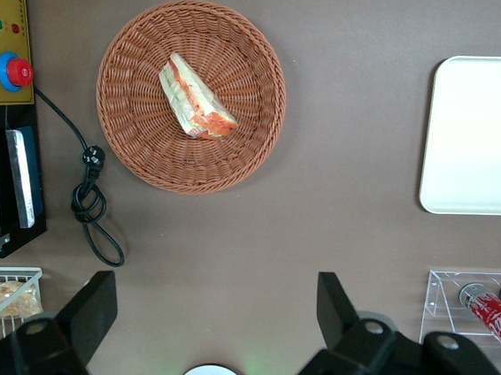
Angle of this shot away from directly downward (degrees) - 15°
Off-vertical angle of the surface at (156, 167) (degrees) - 35°
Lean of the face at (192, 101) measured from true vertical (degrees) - 47°
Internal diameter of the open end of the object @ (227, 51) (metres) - 0.270 metres
